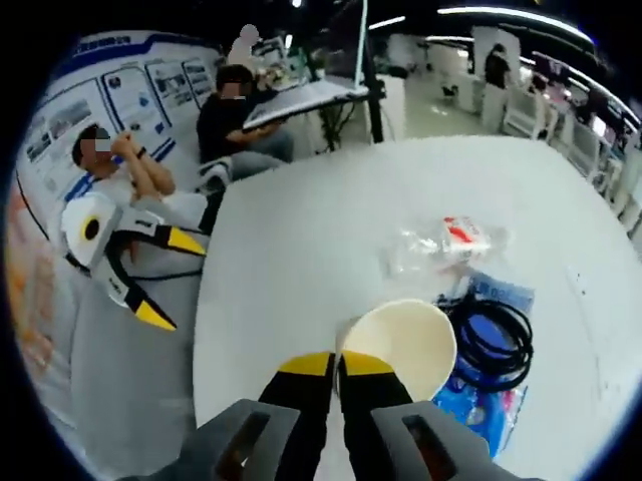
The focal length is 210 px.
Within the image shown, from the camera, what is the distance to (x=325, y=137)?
5.358ft

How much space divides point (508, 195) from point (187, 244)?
0.520m

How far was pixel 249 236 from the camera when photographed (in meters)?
0.333

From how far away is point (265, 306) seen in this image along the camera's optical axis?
0.250 meters

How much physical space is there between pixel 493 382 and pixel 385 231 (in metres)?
0.233

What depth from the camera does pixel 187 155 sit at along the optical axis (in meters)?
1.041

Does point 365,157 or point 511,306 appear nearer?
point 511,306

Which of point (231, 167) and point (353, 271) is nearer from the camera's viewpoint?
point (353, 271)

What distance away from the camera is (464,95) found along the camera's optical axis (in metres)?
2.429

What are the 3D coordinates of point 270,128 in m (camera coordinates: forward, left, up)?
(1.187, 0.409, 0.804)

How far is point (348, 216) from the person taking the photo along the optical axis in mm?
321

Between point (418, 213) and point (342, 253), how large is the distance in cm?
13.4

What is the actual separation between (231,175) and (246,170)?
9.2cm

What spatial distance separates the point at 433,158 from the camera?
1.302 ft

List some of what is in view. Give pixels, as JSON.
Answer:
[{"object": "paper cup", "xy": [401, 343]}, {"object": "blue packet", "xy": [479, 406]}]

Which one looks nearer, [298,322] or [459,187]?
[298,322]

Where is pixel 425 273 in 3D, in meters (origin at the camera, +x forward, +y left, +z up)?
(0.241, -0.113, -0.027)

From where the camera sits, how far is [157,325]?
15.9 cm
